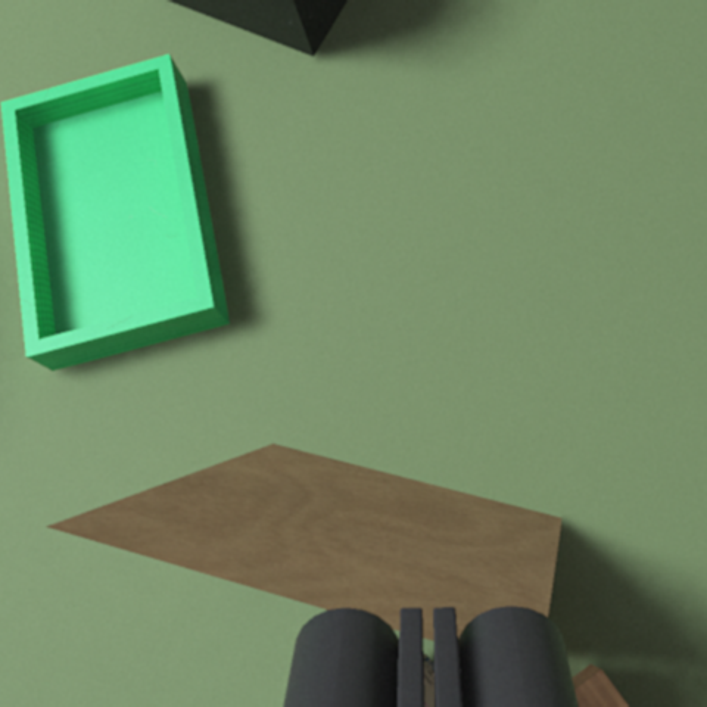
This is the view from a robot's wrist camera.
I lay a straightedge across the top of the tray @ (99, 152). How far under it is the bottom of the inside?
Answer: around 0.9 centimetres
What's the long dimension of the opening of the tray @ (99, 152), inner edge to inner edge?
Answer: around 6.8 centimetres
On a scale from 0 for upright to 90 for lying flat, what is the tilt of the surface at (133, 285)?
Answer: around 90 deg
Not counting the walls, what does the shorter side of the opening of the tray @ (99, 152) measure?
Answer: around 4.1 centimetres
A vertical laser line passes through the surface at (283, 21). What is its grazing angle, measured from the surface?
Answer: around 0 deg
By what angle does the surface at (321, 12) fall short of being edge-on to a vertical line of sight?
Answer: around 0 deg
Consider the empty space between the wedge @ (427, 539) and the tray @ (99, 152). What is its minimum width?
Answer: around 3.4 centimetres
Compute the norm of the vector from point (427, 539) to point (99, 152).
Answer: around 15.0 centimetres
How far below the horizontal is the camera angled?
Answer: around 70 deg
